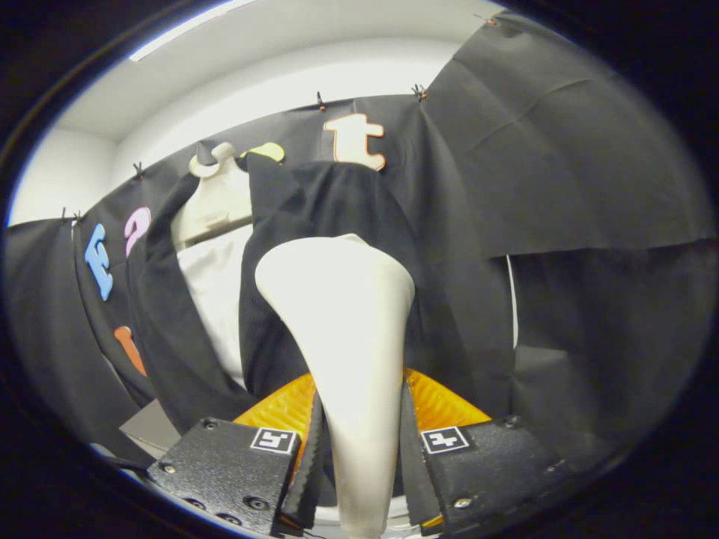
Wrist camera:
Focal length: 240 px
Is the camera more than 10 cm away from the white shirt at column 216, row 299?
Yes
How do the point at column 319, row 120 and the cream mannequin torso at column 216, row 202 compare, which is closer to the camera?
cream mannequin torso at column 216, row 202
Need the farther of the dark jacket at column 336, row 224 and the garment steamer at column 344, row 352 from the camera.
dark jacket
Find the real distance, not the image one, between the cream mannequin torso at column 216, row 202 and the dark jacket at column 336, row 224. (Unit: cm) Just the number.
16.1
